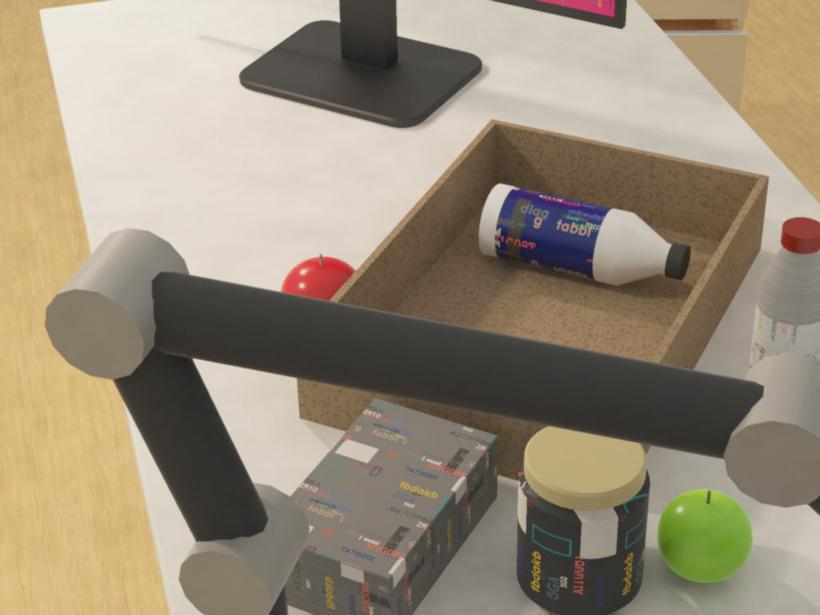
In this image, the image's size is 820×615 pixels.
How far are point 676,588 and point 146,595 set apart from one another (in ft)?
4.291

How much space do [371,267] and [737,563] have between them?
396mm

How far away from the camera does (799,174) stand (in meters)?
3.251

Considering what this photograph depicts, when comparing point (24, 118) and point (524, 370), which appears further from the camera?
point (24, 118)

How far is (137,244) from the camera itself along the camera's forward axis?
0.928 m

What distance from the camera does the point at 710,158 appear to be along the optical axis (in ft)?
5.448

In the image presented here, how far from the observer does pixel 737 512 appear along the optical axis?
1159mm

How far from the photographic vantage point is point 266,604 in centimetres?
98.4

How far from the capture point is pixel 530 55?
6.072ft

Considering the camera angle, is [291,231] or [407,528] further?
[291,231]

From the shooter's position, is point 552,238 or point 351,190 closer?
point 552,238

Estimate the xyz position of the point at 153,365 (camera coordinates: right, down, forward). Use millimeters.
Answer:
(-138, 31, 928)

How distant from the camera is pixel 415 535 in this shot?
114.0cm

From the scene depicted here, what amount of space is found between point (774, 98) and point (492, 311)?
2202mm

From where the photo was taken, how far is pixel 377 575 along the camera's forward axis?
3.641 feet

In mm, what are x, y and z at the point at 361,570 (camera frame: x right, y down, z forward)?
(-31, 170, 1115)

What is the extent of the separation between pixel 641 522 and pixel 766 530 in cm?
14.2

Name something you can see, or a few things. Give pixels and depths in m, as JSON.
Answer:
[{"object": "monitor", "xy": [385, 62], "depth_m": 1.801}, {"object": "box", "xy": [390, 511], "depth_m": 1.160}]
